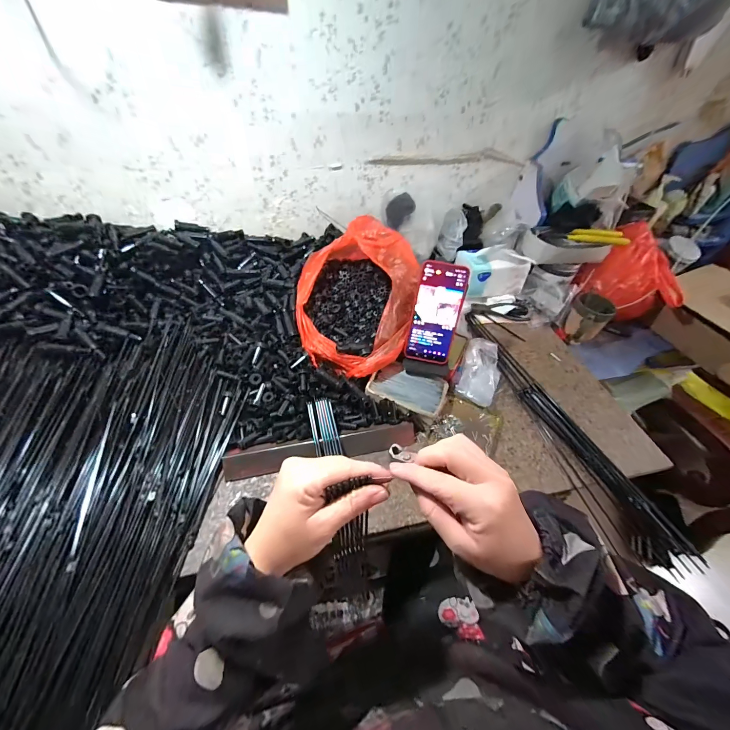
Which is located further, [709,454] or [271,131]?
[709,454]

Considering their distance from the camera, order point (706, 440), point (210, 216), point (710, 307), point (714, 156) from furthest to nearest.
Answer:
point (706, 440)
point (710, 307)
point (714, 156)
point (210, 216)

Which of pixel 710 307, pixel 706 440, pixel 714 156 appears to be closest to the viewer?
pixel 714 156

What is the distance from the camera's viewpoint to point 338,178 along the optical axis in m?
0.691

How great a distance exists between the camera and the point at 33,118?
20.20 inches

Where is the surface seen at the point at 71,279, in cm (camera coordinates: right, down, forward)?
(-53.6, -15.6, 56.7)

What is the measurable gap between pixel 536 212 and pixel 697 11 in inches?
14.07

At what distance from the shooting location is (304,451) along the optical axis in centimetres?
46.3

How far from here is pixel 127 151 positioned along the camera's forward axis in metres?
0.574

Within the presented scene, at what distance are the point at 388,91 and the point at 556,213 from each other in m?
0.499

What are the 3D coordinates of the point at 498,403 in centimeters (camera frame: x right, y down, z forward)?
(24.8, 7.2, 57.7)

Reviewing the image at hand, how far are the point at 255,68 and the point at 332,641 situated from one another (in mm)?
1398

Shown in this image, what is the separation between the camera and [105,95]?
0.512 metres

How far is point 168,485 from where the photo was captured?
16.42 inches

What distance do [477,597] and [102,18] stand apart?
0.860m

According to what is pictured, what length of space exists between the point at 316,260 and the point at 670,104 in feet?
3.015

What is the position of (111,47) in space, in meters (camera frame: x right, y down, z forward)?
(-0.388, -0.487, 0.476)

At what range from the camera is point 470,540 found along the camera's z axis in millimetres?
221

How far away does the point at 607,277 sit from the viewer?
0.753m

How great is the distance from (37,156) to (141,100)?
21.8 cm

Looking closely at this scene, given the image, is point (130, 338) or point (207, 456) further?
point (130, 338)

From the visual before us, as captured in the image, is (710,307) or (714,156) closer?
(714,156)

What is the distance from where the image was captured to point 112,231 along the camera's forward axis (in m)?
0.628
